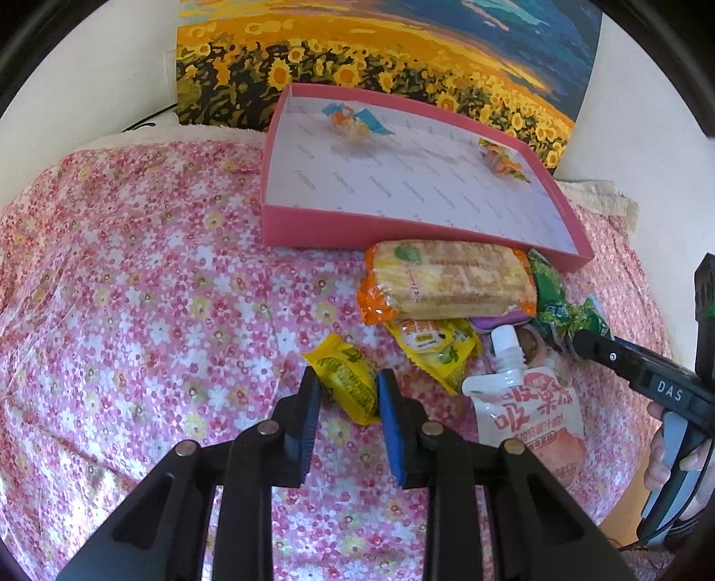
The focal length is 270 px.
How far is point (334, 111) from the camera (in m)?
0.179
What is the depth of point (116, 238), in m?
0.128
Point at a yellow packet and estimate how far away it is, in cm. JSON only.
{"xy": [338, 364], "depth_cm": 11.3}
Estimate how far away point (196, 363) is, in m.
0.116
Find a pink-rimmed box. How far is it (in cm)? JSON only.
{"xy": [423, 182], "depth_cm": 19.4}
